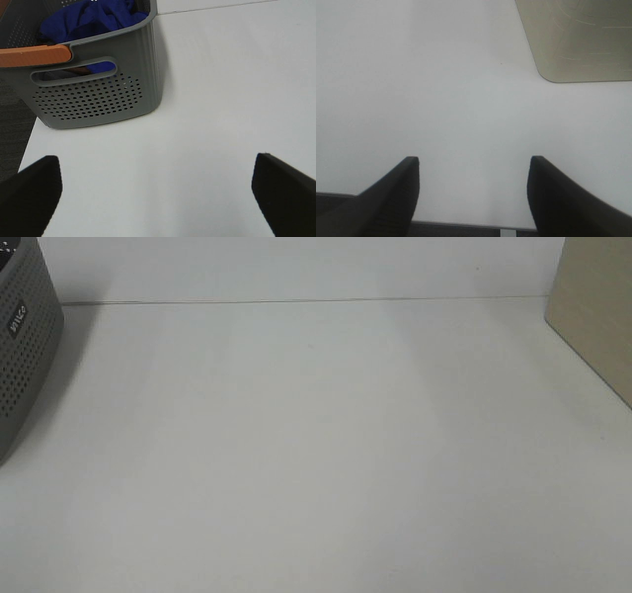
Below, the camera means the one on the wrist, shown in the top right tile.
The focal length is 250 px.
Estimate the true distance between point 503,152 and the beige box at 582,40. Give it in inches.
approx. 7.5 in

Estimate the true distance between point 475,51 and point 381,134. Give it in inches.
approx. 8.8 in

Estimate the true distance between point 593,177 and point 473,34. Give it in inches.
approx. 12.8 in

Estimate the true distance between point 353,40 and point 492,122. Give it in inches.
approx. 11.5 in

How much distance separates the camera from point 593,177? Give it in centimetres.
approx. 34.2 cm

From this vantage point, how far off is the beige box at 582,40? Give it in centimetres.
approx. 34.5 cm

